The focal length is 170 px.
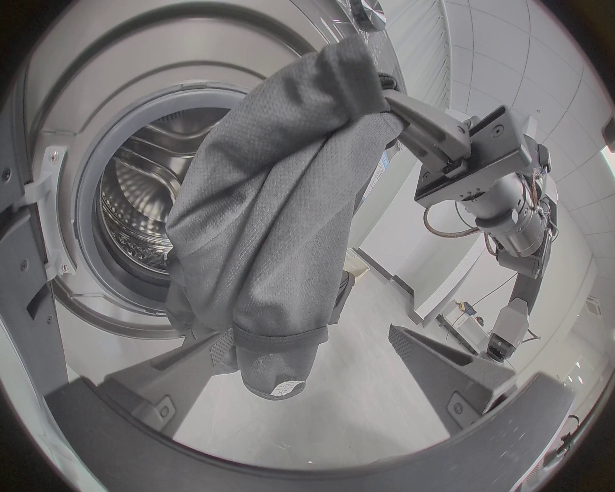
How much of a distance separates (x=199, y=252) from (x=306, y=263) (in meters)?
0.078

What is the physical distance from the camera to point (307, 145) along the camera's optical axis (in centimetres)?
8.6

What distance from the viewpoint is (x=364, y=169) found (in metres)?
0.086

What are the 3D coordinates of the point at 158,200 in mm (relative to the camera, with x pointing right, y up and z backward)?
(-394, 118, -340)

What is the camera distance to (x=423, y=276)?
2160 mm

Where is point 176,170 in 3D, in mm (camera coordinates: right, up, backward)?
(-319, 183, -318)

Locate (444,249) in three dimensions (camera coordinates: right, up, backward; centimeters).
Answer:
(196.2, -4.9, -195.2)

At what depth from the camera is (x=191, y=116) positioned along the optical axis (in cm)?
27.0

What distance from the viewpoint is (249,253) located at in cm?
10.2

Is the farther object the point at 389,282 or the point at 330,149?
the point at 389,282

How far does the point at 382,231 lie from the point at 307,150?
254.5 centimetres

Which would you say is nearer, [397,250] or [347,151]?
[347,151]

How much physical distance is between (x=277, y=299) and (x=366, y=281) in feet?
6.087

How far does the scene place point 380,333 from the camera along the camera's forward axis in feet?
3.492

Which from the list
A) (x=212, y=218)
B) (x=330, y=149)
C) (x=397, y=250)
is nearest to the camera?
(x=330, y=149)

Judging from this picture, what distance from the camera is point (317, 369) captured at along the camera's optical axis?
60.4 cm

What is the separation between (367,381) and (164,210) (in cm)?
107.4

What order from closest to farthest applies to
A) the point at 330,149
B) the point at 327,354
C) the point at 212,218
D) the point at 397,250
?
the point at 330,149 → the point at 212,218 → the point at 327,354 → the point at 397,250

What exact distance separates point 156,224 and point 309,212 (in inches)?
20.56

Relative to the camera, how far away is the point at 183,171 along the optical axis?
1.091 feet

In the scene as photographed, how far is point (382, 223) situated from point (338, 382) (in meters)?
2.229

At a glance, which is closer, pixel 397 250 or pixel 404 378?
pixel 404 378

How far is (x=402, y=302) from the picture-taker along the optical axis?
1.847m
